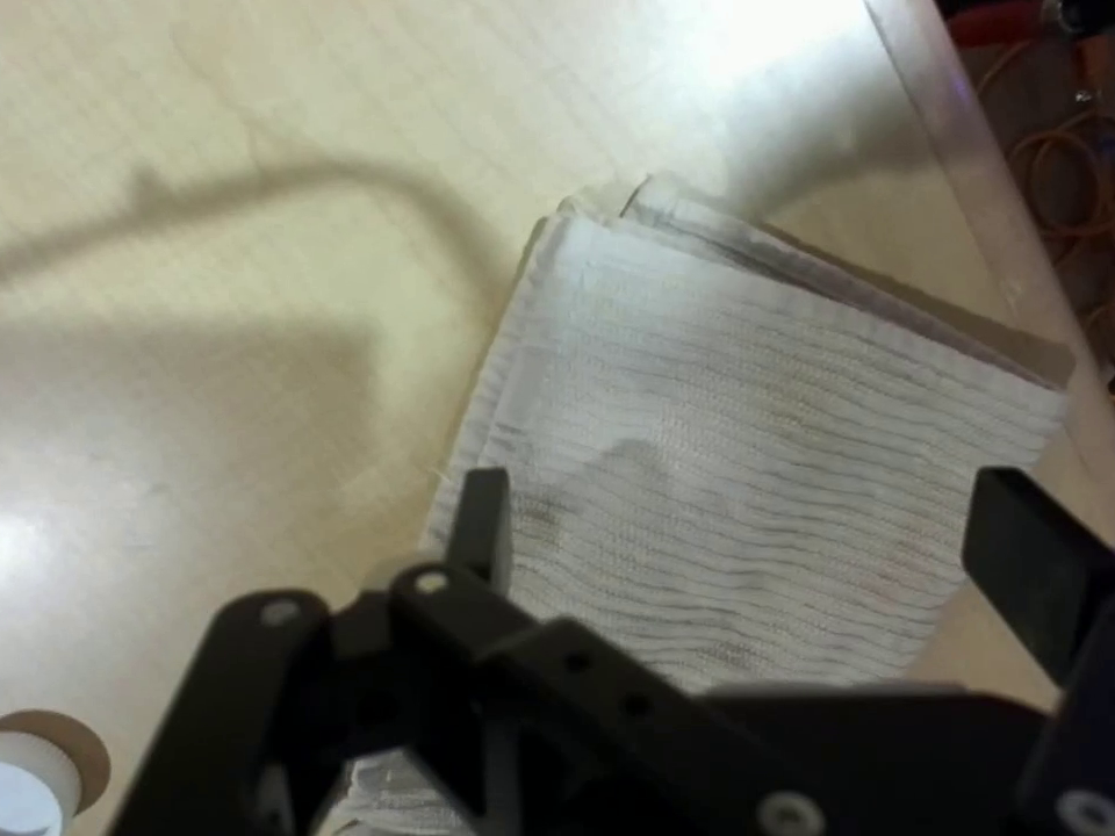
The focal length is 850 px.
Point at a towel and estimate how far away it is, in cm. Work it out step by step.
Position in the image: (742, 422)
Edge pixels: (493, 344), (963, 579)
Apparent size = √((963 − 493)² + (579 − 344)²) = 525 px
Physical size ≈ 18.3 cm
Distance = focal length × physical size ÷ apparent size = 850 × 18.3 ÷ 525 = 29.6 cm
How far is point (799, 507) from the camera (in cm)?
28.7
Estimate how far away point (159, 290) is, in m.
0.255
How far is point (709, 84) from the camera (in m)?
0.259
